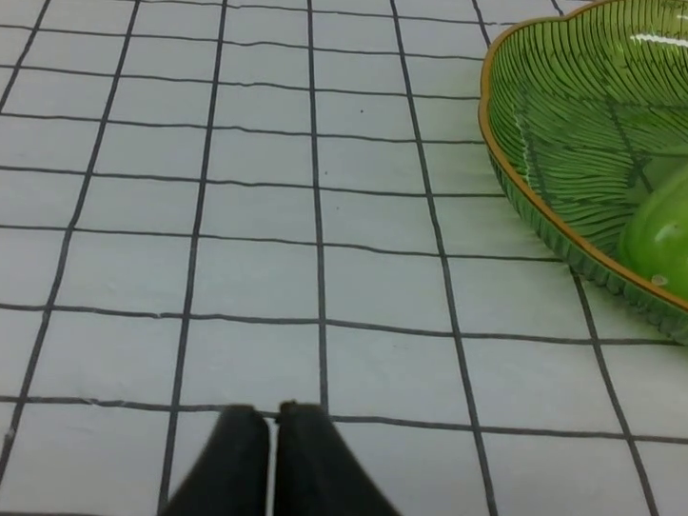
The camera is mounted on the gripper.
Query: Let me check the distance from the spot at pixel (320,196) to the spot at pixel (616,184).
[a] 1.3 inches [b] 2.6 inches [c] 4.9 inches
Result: c
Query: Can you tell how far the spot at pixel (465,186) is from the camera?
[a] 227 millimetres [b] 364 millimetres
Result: b
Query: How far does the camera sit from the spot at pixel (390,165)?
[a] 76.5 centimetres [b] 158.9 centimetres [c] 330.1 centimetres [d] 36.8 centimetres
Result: d
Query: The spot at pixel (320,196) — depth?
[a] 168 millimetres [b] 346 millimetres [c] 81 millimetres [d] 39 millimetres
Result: b
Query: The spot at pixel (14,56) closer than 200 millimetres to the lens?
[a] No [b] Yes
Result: a
